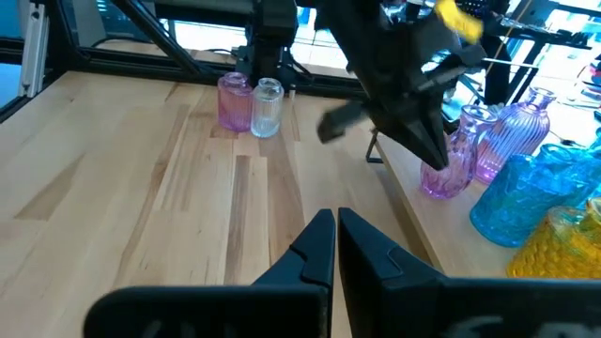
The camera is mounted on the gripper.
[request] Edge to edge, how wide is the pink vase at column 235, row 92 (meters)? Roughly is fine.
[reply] Approx. 0.05 m.
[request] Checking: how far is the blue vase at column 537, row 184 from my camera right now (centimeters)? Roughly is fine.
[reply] Approx. 30 cm.
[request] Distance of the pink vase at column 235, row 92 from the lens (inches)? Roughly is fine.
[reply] Approx. 18 in.
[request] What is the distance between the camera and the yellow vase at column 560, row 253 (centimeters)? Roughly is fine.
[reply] Approx. 25 cm.
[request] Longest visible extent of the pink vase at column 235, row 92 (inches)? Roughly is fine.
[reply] Approx. 4 in.
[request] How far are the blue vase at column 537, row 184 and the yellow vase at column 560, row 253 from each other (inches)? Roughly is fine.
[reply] Approx. 3 in.
